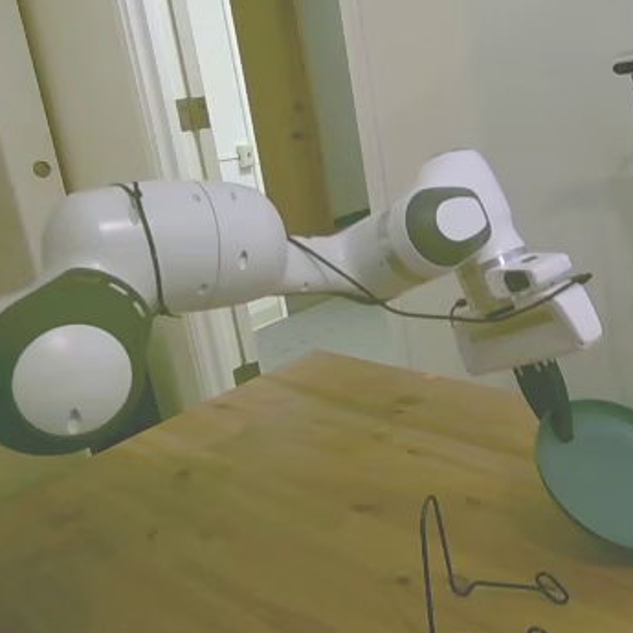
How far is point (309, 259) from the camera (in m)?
0.75
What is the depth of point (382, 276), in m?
0.77
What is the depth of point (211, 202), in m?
0.56
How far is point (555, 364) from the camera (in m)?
0.81
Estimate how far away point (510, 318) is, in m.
0.81
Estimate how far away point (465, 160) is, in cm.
78.8
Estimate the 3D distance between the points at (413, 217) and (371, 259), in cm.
7.7
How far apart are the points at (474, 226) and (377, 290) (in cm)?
13.4
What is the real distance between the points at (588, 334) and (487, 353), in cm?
14.9
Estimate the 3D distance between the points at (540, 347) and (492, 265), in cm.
10.4
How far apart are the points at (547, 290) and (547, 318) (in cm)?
3.7
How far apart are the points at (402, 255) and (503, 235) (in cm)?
12.8
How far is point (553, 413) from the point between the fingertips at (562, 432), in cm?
3.0
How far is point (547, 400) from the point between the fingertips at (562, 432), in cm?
4.4
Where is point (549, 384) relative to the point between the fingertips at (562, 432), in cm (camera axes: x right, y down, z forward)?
-1.9, -5.8, -2.2
